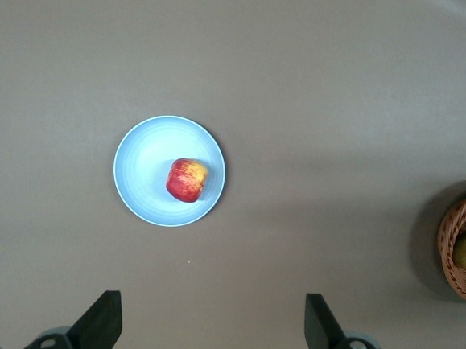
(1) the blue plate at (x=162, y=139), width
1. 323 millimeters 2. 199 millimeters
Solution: 2. 199 millimeters
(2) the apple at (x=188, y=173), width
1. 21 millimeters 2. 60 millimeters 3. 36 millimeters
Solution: 2. 60 millimeters
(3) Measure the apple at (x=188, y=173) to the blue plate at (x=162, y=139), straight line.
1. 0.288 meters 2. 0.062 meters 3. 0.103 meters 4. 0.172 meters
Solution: 3. 0.103 meters
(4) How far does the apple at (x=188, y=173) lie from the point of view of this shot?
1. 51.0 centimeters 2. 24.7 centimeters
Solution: 1. 51.0 centimeters
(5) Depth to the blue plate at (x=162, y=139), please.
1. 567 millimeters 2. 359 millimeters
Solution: 1. 567 millimeters
